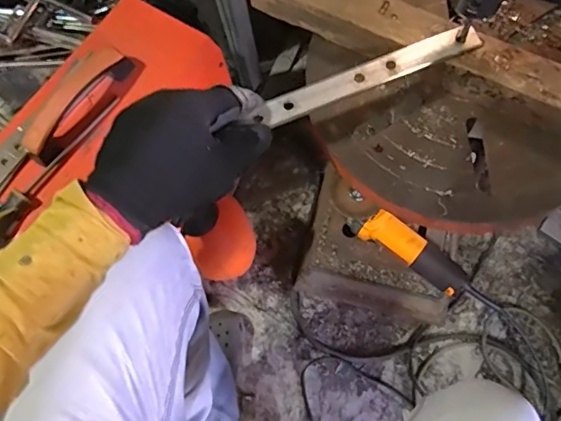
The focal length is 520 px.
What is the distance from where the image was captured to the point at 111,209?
1.193 ft

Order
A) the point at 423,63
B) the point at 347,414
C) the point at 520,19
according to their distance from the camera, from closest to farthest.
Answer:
1. the point at 423,63
2. the point at 520,19
3. the point at 347,414

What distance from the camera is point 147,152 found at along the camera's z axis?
38.3 cm

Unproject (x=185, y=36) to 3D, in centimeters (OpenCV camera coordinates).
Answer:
(-15.0, -27.7, 83.1)

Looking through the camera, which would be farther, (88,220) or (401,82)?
(401,82)

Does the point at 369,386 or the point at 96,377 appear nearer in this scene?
the point at 96,377

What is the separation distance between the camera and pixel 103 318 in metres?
0.506

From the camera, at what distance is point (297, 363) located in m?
1.006

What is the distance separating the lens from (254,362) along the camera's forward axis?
3.333 ft

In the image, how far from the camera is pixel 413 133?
0.487 metres

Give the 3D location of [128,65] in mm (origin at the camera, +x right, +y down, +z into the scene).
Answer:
(-234, -224, 810)

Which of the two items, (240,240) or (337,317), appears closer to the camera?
(240,240)

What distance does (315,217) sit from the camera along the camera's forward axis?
1044 mm

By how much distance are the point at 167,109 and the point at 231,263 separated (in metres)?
0.564

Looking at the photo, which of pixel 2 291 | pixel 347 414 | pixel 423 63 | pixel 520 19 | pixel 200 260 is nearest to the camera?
pixel 2 291

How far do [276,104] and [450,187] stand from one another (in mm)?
175

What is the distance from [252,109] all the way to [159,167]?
116 millimetres

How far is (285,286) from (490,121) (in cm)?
65.4

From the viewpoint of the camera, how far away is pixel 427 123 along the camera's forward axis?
1.611 feet

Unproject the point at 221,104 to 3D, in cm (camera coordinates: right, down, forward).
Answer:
(-4.8, -8.5, 42.0)

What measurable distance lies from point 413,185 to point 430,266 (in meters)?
0.450

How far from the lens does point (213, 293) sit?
3.517ft

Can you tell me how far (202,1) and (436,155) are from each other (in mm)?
897
